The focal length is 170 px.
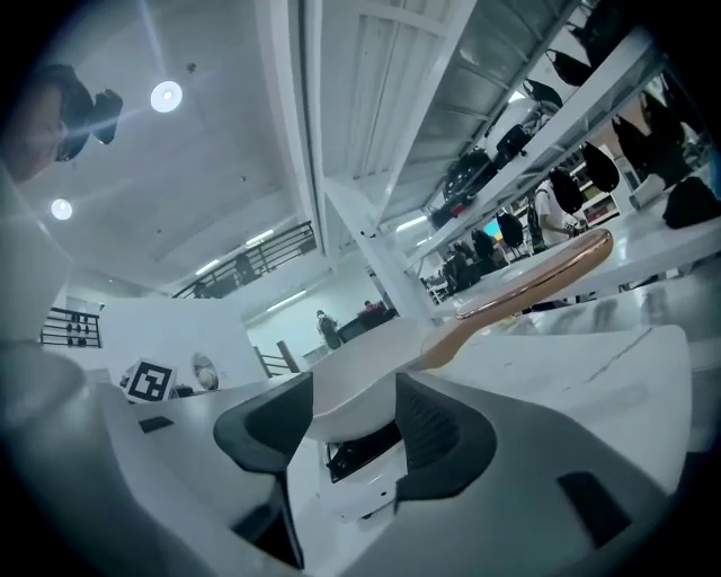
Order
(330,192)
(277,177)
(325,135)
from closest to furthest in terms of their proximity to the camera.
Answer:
1. (325,135)
2. (330,192)
3. (277,177)

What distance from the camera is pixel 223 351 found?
1907mm

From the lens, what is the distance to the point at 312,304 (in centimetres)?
459.0

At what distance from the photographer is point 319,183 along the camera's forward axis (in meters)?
1.779

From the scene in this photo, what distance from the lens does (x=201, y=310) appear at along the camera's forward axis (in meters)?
1.957

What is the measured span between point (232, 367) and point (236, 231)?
186.27 inches

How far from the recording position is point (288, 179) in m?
4.326

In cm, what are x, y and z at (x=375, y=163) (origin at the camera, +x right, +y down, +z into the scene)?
(23.0, -177.2, 209.8)

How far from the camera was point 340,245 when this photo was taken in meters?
3.497

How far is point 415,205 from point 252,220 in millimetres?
5482

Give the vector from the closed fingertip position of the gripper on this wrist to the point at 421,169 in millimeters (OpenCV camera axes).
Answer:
(409, -822, 826)

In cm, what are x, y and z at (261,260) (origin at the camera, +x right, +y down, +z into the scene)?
(-243.4, -69.2, 388.3)

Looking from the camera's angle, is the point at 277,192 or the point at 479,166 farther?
the point at 277,192

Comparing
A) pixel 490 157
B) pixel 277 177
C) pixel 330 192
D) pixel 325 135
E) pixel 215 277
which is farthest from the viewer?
pixel 277 177

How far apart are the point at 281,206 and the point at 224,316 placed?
4.495 meters

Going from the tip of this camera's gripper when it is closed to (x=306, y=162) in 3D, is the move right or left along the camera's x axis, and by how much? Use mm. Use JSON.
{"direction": "left", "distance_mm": 575}

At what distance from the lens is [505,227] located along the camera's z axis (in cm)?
93.7

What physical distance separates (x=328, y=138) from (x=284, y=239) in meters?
3.355

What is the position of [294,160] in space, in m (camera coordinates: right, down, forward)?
(-1.520, -3.003, 3.297)

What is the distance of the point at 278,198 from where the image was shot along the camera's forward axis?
16.125 ft

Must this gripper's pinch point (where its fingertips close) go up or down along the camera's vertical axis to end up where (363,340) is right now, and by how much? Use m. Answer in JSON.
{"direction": "down", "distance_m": 0.064}

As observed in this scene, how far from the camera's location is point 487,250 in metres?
1.161

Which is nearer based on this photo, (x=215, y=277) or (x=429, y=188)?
(x=429, y=188)

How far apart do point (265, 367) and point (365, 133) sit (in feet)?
10.632

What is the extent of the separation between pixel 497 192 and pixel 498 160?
13.1 centimetres

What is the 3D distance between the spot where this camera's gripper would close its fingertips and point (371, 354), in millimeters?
264

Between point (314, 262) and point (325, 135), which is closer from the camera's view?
point (325, 135)
